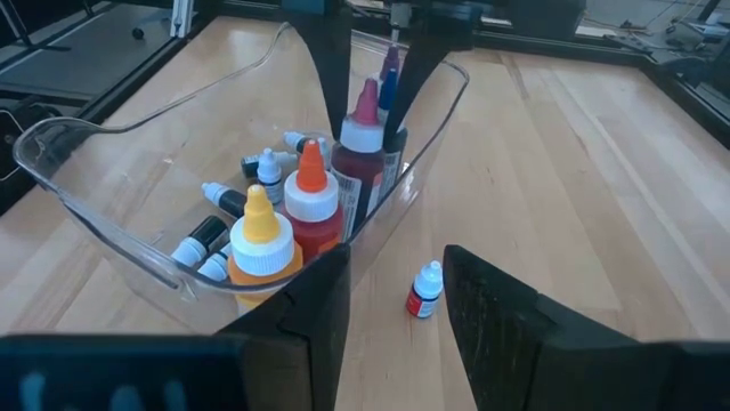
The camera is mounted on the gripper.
[INFO] closer_to_gripper the small bottle at <427, 289> vs the yellow bottle at <265, 260>: the yellow bottle
